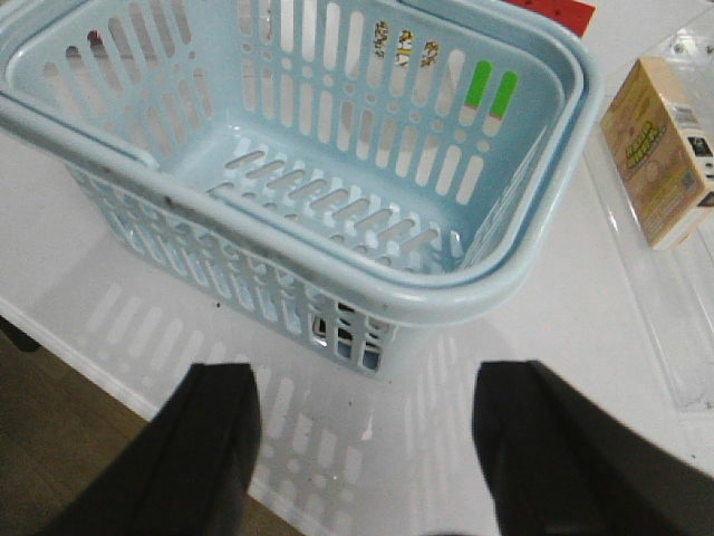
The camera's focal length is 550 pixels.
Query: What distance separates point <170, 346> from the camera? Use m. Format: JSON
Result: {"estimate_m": 0.399}
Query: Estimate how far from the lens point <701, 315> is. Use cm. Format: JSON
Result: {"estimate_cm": 44.8}
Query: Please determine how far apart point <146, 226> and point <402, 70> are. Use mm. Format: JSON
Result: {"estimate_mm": 211}
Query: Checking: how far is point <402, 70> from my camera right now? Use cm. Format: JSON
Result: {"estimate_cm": 40.4}
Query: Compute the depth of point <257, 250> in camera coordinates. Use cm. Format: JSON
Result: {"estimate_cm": 24.3}
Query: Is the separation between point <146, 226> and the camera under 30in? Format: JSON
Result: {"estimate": true}
